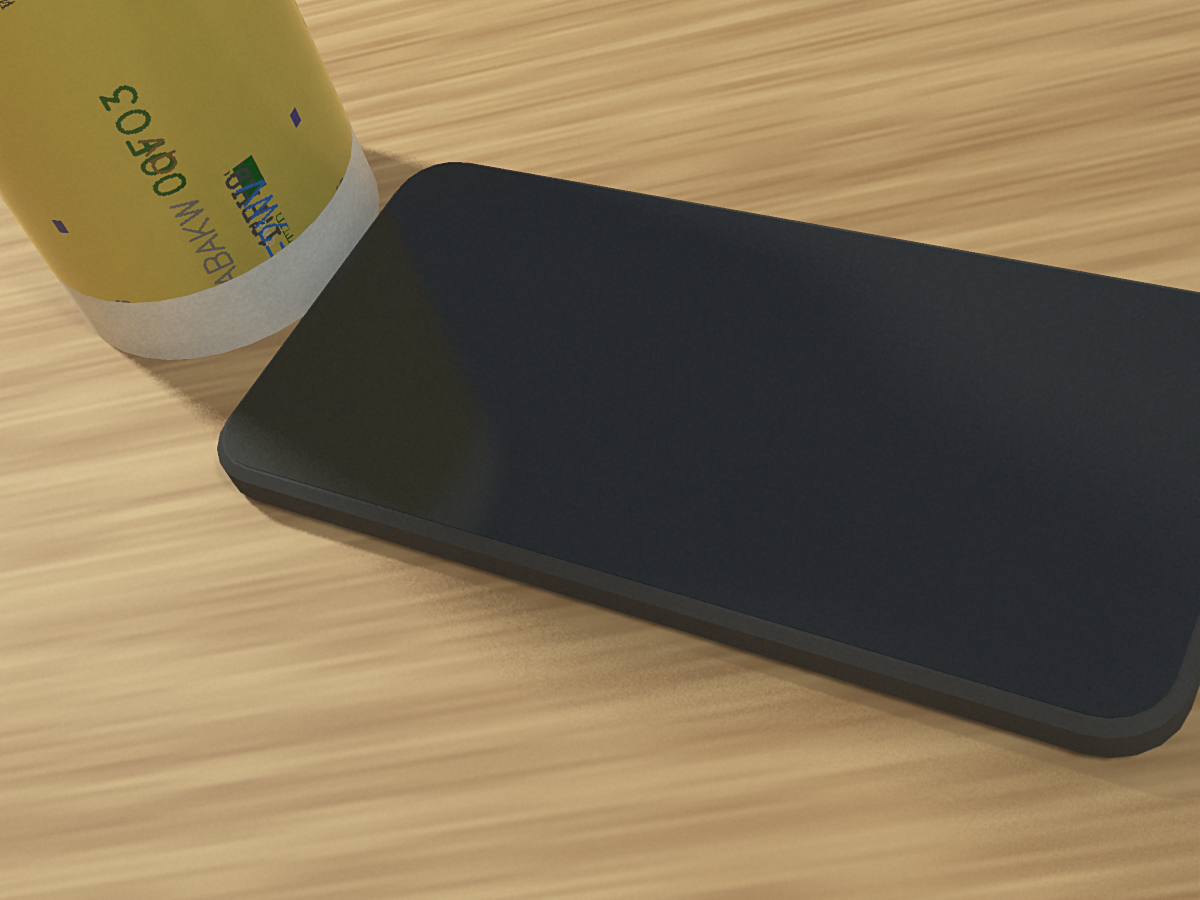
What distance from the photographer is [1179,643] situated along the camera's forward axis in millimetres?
213

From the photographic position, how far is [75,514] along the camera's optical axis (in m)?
0.285

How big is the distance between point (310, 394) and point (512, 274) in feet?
0.128

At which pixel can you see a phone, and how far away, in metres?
[766,441], 0.249 metres

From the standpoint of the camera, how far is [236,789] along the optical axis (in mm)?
243

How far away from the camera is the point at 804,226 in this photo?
10.82 inches

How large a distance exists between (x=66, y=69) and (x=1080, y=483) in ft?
0.521

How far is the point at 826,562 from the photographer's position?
233 mm

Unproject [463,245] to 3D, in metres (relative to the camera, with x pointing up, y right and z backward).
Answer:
(0.035, -0.023, -0.291)

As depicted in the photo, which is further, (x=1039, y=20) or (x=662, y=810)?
(x=1039, y=20)

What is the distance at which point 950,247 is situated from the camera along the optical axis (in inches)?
10.86

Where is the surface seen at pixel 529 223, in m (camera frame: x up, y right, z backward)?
(0.039, -0.012, -0.291)

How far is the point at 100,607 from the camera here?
27.1 centimetres

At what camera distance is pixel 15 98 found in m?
0.257

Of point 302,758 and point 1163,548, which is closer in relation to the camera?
point 1163,548

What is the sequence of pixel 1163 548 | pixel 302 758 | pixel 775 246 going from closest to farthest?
1. pixel 1163 548
2. pixel 302 758
3. pixel 775 246

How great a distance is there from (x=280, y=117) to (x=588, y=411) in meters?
0.073

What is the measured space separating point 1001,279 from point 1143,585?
0.059 meters
